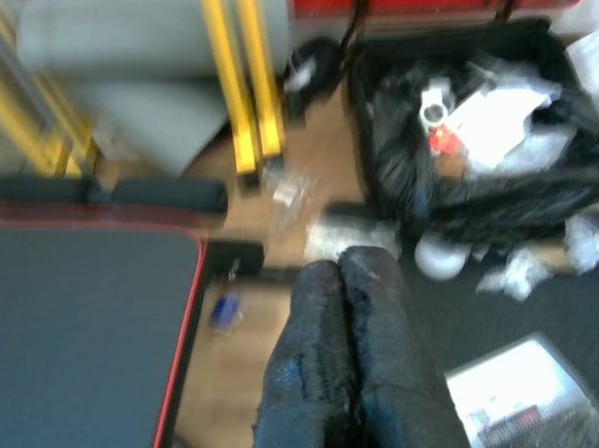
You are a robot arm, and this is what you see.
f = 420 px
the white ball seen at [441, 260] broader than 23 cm nope
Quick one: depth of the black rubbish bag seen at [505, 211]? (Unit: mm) Close to 857 mm.
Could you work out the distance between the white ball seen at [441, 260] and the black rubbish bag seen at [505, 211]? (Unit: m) Around 0.16 m.
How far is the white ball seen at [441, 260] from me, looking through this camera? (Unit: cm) That's 87 cm.
